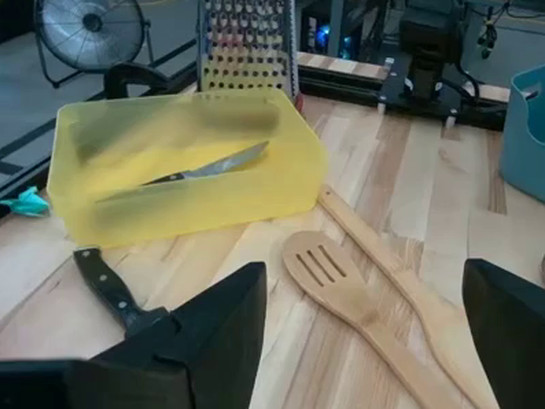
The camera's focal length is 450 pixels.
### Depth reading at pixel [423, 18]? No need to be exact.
0.59 m

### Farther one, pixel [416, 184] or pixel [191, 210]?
Pixel [416, 184]

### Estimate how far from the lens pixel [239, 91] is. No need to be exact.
0.58 m

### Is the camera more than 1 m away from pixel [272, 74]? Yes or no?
No

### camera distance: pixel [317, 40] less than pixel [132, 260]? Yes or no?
No

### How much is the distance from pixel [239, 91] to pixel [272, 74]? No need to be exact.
0.05 m

